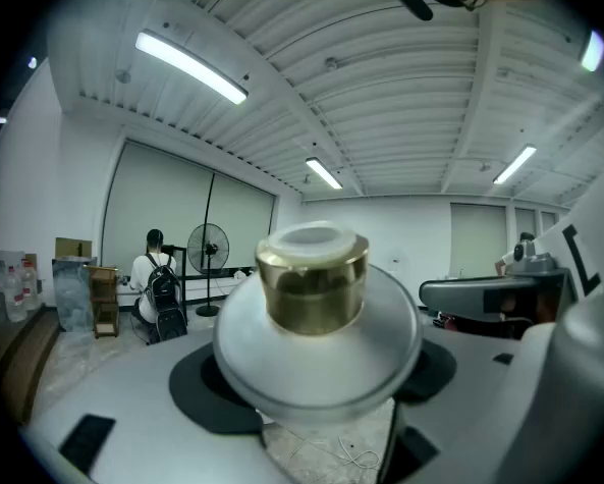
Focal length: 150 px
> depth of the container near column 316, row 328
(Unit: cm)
5.8
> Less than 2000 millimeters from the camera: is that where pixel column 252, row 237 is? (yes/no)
no
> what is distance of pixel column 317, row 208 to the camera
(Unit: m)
4.289
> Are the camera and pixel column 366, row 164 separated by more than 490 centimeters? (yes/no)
no
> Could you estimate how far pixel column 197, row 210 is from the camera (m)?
2.427
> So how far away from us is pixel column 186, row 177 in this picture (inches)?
86.5
